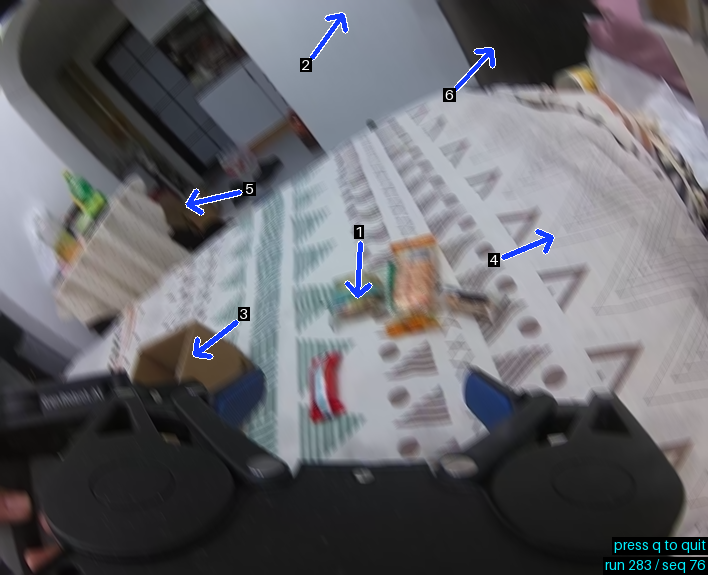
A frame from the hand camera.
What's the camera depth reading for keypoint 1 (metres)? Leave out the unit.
0.338
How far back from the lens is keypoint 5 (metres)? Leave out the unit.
2.267
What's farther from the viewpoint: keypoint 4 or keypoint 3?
keypoint 3
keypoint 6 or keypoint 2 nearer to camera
keypoint 6
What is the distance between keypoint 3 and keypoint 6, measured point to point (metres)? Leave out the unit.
0.668
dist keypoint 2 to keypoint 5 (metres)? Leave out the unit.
1.846
